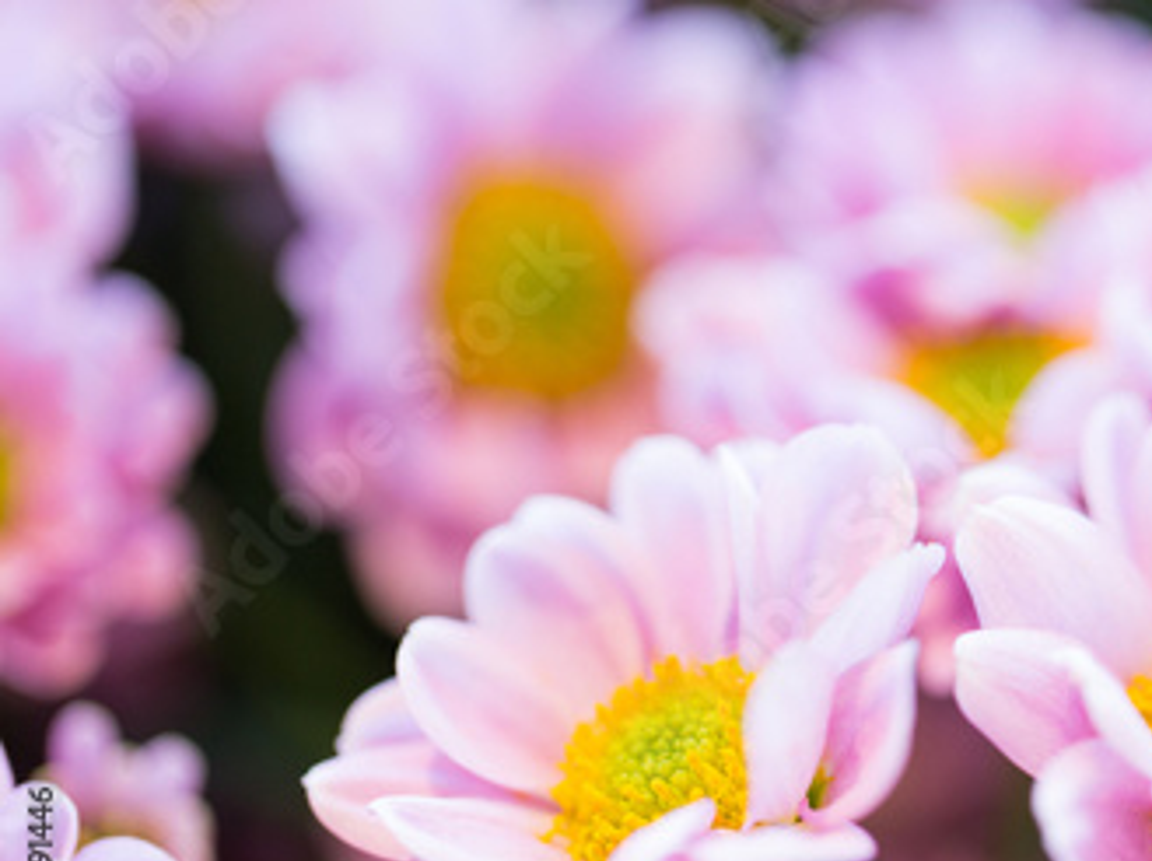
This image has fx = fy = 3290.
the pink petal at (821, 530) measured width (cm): 0.9
